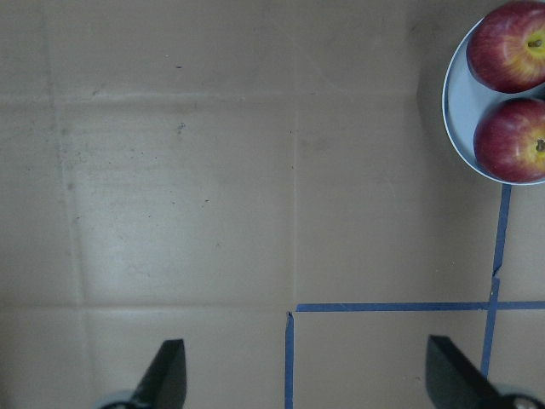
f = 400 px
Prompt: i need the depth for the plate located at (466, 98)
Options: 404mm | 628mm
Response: 404mm

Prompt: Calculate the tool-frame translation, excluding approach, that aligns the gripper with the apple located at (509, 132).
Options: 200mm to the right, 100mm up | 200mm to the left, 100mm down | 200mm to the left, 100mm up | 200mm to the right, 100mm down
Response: 200mm to the right, 100mm up

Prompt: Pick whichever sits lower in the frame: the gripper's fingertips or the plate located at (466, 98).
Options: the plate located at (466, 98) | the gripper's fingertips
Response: the gripper's fingertips

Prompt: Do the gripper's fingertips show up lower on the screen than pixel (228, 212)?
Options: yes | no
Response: yes

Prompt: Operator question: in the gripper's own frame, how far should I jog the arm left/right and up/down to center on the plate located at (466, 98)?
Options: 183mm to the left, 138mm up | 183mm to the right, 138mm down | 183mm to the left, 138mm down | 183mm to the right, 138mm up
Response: 183mm to the right, 138mm up

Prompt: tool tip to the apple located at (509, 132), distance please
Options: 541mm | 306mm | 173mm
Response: 306mm

